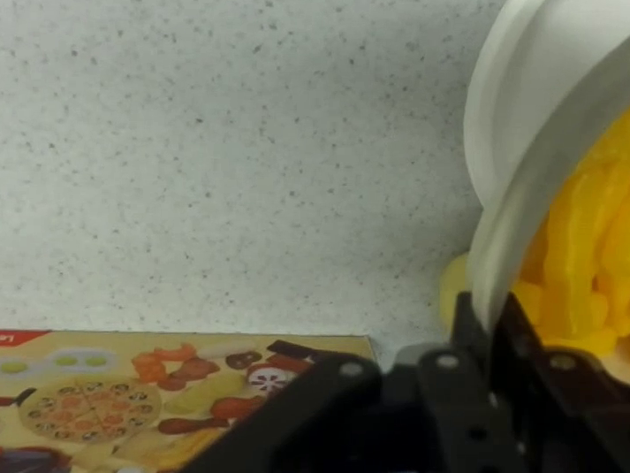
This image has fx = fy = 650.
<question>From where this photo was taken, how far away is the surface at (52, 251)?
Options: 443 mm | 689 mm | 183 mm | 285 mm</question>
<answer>285 mm</answer>
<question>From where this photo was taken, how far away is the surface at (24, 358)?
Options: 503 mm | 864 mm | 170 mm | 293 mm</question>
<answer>293 mm</answer>
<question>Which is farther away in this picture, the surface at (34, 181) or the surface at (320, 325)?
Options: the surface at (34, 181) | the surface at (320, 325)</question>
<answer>the surface at (320, 325)</answer>
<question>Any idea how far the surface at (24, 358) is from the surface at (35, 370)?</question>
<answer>9 mm.</answer>
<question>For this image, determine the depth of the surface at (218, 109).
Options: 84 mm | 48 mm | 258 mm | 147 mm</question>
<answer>258 mm</answer>
